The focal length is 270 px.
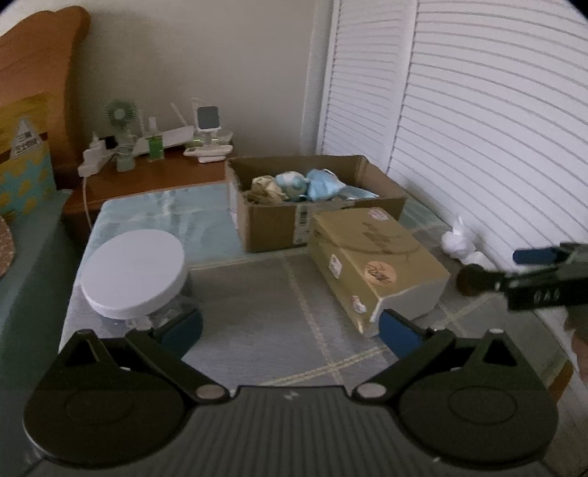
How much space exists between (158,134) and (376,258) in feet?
2.33

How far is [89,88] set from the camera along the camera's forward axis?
61.1cm

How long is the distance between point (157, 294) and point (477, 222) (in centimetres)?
46.0

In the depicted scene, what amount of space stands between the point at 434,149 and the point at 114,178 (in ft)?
2.47

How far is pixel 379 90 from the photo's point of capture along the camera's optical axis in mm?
604

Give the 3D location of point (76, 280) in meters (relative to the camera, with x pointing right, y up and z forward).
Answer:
(-0.265, -0.041, 0.260)

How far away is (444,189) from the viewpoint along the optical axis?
442 mm

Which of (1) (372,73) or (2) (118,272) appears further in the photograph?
(1) (372,73)

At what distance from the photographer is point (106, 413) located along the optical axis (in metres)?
0.04

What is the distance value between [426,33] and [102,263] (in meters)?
0.64

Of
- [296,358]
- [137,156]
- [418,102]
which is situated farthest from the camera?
[137,156]

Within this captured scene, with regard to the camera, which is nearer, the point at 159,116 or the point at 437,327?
the point at 437,327

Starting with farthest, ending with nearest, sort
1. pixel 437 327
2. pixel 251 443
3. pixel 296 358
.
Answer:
pixel 437 327 > pixel 296 358 > pixel 251 443

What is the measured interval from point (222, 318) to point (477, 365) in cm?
22.9

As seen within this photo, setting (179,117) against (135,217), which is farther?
(179,117)

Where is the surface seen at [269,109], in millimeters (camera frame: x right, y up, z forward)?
(-78, 502, 906)

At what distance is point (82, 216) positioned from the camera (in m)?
0.51

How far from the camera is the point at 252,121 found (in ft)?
3.01

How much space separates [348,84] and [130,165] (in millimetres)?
694

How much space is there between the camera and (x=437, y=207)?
0.47m

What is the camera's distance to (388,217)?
0.31m

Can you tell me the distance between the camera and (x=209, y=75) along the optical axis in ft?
2.50

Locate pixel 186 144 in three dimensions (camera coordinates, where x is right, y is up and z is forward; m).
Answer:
(-0.327, 0.323, 0.773)
